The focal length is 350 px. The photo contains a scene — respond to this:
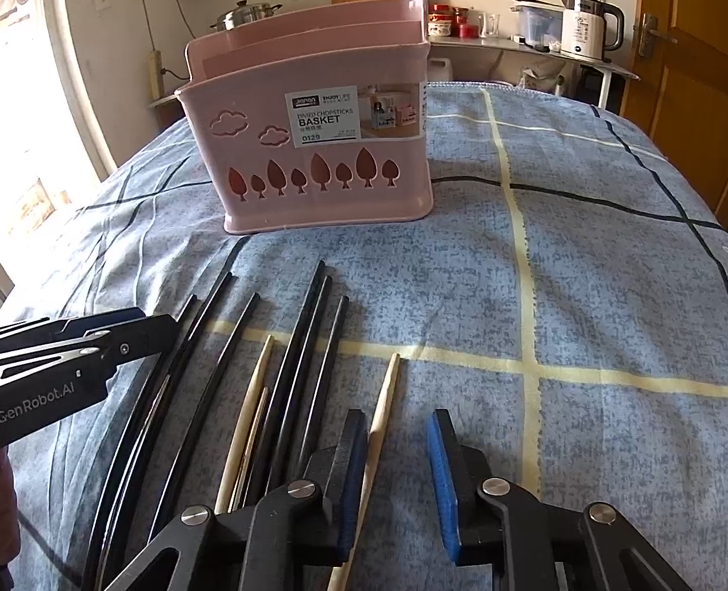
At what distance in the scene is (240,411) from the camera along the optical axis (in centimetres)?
13.9

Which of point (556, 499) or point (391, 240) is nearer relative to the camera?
point (556, 499)

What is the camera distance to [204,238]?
0.227 meters

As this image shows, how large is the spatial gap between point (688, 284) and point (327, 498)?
22.7 cm

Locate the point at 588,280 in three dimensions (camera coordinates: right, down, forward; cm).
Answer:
(11.7, -1.1, 15.8)

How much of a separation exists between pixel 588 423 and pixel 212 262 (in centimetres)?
22.1

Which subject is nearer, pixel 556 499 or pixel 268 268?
pixel 556 499

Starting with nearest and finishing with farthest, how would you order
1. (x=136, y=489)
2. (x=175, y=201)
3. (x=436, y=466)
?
(x=436, y=466) < (x=136, y=489) < (x=175, y=201)

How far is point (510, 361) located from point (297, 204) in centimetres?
15.8

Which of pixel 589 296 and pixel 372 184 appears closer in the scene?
pixel 589 296

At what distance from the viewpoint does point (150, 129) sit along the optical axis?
1201mm

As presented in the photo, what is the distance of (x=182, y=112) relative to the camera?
4.350 ft

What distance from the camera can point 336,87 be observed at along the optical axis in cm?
16.1

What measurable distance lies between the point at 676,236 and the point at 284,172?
27.5 cm

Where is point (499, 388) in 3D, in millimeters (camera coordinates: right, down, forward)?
(53, 36, 128)

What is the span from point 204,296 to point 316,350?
83 mm

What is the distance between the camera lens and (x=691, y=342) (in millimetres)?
122

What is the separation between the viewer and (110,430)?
0.136 meters

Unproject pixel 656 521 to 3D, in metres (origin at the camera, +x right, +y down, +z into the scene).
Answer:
(0.110, 0.082, 0.076)

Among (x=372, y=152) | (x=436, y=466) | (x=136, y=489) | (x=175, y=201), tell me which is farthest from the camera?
(x=175, y=201)

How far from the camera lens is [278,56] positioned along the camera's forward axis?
180mm

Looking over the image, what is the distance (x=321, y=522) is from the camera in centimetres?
6.6

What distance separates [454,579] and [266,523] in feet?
0.227
